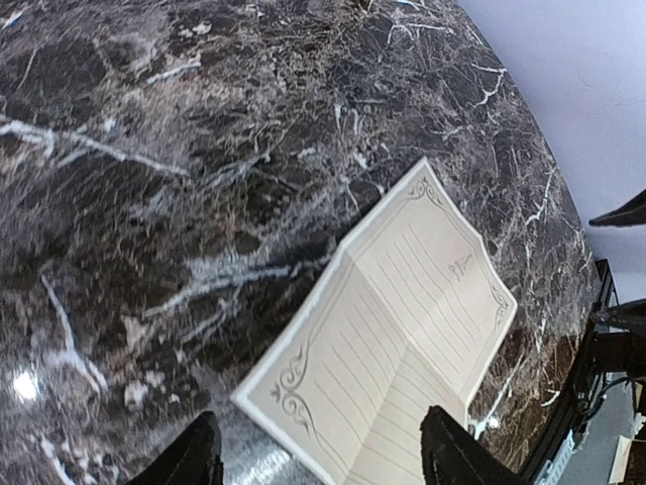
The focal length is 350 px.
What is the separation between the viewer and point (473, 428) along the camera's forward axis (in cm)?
26.6

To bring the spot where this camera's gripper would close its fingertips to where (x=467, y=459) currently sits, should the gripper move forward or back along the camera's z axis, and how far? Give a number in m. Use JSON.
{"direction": "back", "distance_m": 0.031}

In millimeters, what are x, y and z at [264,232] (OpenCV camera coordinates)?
(-31, -7, 216)

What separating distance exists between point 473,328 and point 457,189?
132mm

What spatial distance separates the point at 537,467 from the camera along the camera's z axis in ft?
1.01

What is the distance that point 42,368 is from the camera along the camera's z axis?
14.0 cm

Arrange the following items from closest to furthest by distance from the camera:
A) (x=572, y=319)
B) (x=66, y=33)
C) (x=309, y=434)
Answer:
(x=309, y=434) < (x=66, y=33) < (x=572, y=319)

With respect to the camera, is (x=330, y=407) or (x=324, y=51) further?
(x=324, y=51)

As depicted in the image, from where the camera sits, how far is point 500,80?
0.42 metres

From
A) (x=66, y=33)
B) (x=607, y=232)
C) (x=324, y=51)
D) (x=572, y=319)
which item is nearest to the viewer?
(x=66, y=33)

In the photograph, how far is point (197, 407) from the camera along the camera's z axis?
0.575 feet

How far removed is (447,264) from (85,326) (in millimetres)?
271

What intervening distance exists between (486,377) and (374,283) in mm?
158

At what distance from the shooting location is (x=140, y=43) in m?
0.20

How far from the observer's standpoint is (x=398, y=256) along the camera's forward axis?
0.26 meters

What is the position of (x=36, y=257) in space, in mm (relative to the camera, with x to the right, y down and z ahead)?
(-155, 7, 150)

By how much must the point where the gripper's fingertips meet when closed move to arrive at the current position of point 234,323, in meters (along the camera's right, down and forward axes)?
(-0.049, -0.007, 0.103)

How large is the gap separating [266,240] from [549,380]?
385 millimetres

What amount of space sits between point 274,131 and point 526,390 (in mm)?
366

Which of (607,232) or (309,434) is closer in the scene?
(309,434)

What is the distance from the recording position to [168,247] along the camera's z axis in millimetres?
187

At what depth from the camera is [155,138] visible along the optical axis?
0.638ft

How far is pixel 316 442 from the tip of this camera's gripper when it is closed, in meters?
0.07

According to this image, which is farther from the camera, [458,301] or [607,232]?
[607,232]

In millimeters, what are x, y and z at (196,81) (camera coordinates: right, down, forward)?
(-82, -113, 213)

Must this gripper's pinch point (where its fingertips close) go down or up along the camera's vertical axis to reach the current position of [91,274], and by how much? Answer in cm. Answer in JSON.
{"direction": "up", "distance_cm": 3.7}

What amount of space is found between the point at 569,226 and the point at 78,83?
0.61m
